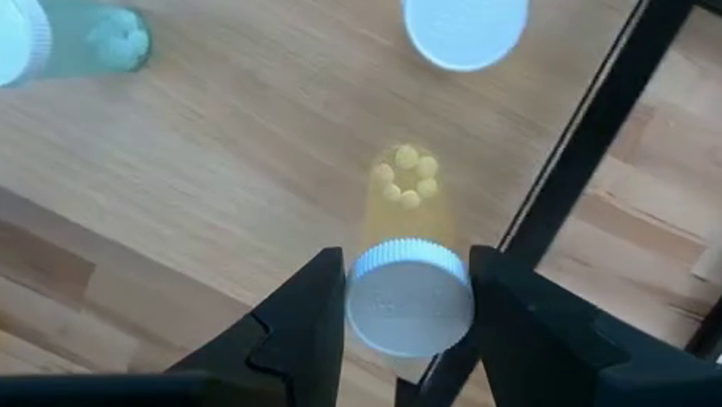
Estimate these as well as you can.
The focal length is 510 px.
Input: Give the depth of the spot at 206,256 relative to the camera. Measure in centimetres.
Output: Roughly 19 centimetres.
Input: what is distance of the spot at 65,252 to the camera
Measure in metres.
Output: 0.37 metres from the camera.
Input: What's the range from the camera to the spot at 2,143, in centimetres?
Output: 19 centimetres from the camera.
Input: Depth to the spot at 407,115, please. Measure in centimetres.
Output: Close to 17 centimetres.
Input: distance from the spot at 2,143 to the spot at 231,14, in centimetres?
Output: Just about 10 centimetres.
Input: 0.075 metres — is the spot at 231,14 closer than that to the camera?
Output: No.
